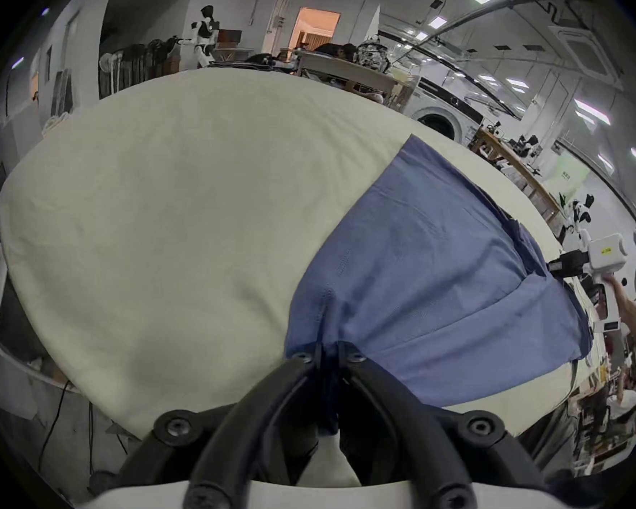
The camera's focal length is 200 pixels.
**Question:** Does the surface at x=439, y=120 fall at a range of less than 80 cm from the camera?
a) No
b) Yes
**Answer:** a) No

**Question:** how far away is the surface at x=452, y=126 from the camera in this shot
a) 192 cm
b) 112 cm
c) 65 cm
**Answer:** b) 112 cm

**Question:** Please report the distance between the lens and the surface at x=463, y=106.
a) 48 cm
b) 97 cm
**Answer:** b) 97 cm

**Question:** The surface at x=439, y=89 closer than 200 cm to the lens?
a) Yes
b) No
**Answer:** a) Yes

**Question:** From where the camera stands, is the surface at x=439, y=103 or the surface at x=370, y=82 closer?
a) the surface at x=370, y=82
b) the surface at x=439, y=103
**Answer:** b) the surface at x=439, y=103

**Question:** What's the camera depth reading for the surface at x=383, y=84?
a) 63 cm
b) 116 cm
**Answer:** b) 116 cm

**Question:** How far is the surface at x=370, y=82 from the surface at x=439, y=120?
a) 6 cm
b) 29 cm
c) 14 cm
d) 60 cm
**Answer:** d) 60 cm

**Question:** Between the surface at x=439, y=103 and the surface at x=463, y=106, how far is it?
a) 19 cm
b) 29 cm
**Answer:** a) 19 cm

